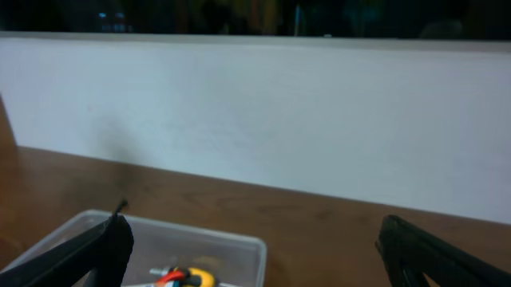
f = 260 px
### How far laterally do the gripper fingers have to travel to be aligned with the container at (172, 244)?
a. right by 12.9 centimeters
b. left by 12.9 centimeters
b

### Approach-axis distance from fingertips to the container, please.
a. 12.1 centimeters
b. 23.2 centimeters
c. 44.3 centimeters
b

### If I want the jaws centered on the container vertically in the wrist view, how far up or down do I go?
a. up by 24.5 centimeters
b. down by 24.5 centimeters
b

